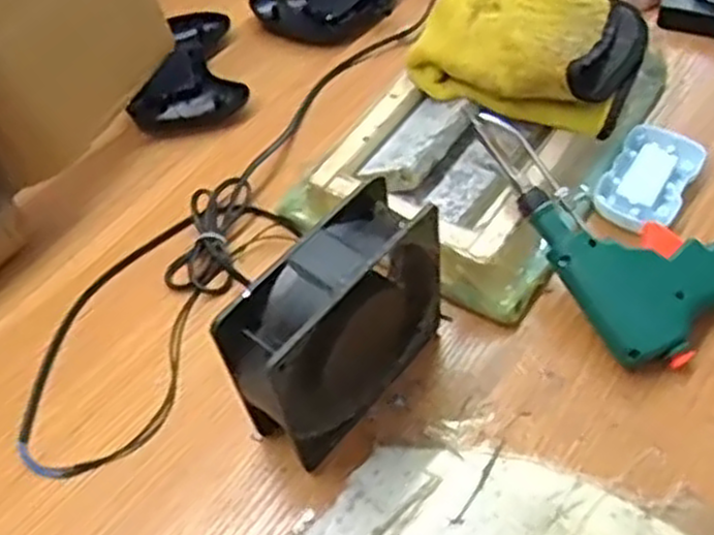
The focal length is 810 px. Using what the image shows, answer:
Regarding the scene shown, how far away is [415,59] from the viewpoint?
1.826ft

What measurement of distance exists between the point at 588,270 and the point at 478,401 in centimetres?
10.0

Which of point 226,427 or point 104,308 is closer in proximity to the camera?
point 226,427

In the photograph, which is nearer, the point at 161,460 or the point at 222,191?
the point at 161,460

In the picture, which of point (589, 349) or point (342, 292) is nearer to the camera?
point (342, 292)

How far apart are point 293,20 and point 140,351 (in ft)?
1.040

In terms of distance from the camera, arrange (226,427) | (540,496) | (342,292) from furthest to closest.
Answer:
(226,427)
(540,496)
(342,292)

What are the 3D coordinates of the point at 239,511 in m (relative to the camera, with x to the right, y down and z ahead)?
(-0.061, 0.131, 0.439)

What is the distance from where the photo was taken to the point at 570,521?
413mm

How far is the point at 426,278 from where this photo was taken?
45.7 centimetres

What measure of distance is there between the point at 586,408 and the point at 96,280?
12.54 inches

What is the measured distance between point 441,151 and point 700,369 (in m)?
0.209

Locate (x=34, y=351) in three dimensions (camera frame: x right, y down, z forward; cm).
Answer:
(-19.3, 5.1, 51.0)

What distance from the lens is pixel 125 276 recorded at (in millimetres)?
535

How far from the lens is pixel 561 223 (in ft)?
1.558

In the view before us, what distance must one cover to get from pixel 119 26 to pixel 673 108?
408mm

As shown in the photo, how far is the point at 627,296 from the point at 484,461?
0.417ft

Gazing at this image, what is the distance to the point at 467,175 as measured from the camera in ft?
1.751

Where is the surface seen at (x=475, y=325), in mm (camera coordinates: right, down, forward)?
(75, 36, 494)

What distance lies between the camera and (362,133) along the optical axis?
0.543m

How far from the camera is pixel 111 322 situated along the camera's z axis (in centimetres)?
51.7

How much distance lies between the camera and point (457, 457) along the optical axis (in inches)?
17.40

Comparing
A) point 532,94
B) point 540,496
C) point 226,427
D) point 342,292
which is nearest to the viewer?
point 342,292
